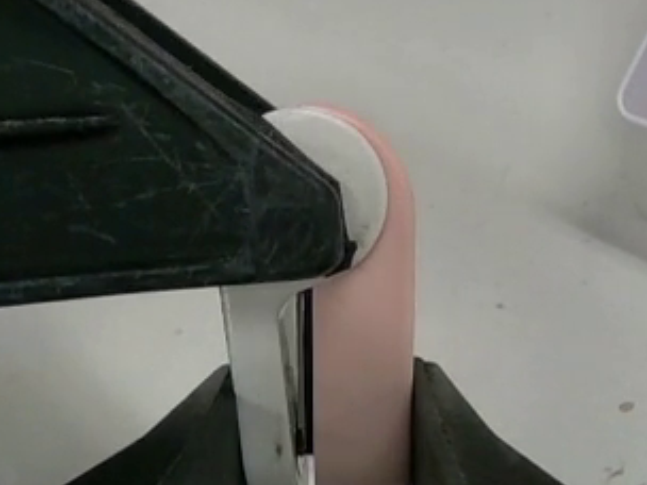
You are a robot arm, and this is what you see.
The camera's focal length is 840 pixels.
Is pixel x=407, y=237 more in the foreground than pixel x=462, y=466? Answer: No
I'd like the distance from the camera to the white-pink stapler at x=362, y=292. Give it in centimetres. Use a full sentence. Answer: The estimated depth of the white-pink stapler at x=362, y=292 from the camera is 12.5 cm.
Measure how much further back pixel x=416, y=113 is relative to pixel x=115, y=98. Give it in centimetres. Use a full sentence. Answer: From the camera, pixel x=416, y=113 is more distant than pixel x=115, y=98 by 32.3 cm.
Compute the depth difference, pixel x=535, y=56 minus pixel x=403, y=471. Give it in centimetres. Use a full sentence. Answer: From the camera, pixel x=535, y=56 is more distant than pixel x=403, y=471 by 30.0 cm.
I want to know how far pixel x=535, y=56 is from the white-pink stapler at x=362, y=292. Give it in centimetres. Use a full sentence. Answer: Measured in 3D, the distance from pixel x=535, y=56 to the white-pink stapler at x=362, y=292 is 34.0 cm.
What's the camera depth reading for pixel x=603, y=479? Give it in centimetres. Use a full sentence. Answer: Seen from the camera, pixel x=603, y=479 lies at a depth of 31.3 cm.
